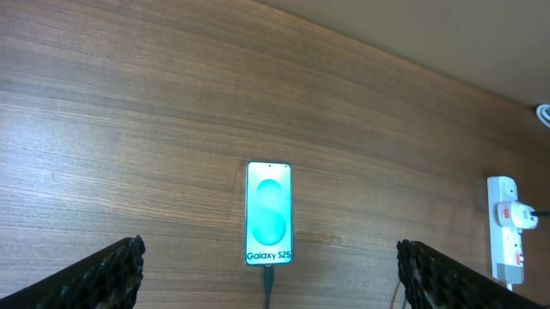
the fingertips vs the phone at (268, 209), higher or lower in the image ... Lower.
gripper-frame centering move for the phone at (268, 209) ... 1.0 centimeters to the left, 17.6 centimeters down.
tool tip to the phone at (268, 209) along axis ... 25.9 centimeters.
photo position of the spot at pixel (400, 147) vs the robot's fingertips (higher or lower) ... Higher.
